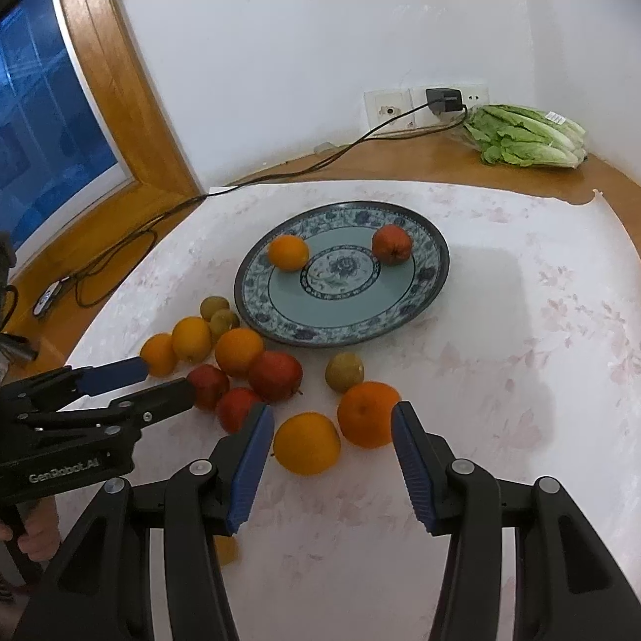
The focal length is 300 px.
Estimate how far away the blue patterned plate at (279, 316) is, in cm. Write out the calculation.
Real size: about 17.4 cm
Edges: (234, 301), (448, 247)
Size in the image = sqrt((448 - 234)^2 + (301 - 247)^2) = 221 px
Distance from the camera = focal length * real size / size in the image = 300 * 17.4 / 221 = 23.6 cm
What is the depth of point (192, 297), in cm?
28.2
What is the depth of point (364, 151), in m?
0.442
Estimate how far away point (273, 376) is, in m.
0.174
